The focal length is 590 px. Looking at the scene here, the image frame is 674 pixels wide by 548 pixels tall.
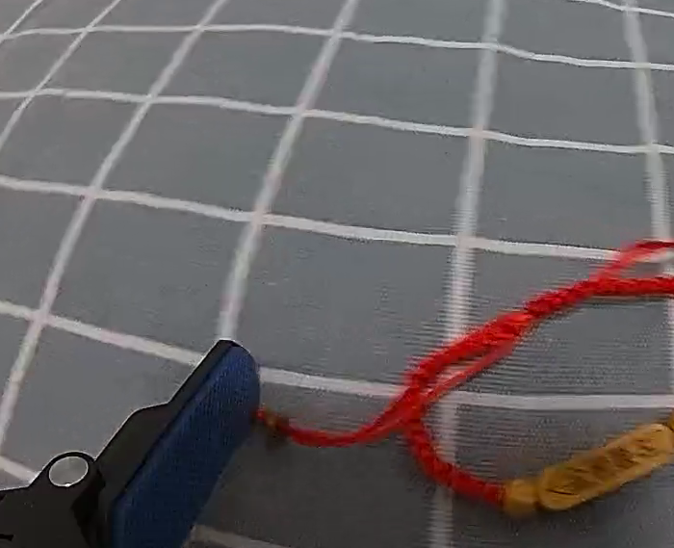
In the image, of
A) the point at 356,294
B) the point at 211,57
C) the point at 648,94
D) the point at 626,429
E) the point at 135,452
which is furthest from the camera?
the point at 211,57

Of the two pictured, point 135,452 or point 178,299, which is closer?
point 135,452

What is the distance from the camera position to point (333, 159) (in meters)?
0.153

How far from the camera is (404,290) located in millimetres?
131

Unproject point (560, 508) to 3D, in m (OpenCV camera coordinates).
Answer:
(0.038, 0.045, 0.098)

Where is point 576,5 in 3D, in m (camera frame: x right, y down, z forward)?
(0.082, -0.095, 0.182)

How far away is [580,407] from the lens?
0.365 feet

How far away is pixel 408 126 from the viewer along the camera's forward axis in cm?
15.7

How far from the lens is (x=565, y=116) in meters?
0.154

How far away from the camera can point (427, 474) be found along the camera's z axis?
109mm

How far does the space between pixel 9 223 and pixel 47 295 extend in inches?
1.25

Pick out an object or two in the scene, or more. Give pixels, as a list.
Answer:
- red cord bracelet (574, 381)

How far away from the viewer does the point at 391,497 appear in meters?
0.108

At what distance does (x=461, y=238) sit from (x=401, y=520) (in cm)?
6.6

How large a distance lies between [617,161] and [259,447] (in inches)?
4.52

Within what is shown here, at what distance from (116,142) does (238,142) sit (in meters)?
0.040

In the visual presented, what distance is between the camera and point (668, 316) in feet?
0.384

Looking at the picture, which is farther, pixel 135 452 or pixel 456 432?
pixel 456 432
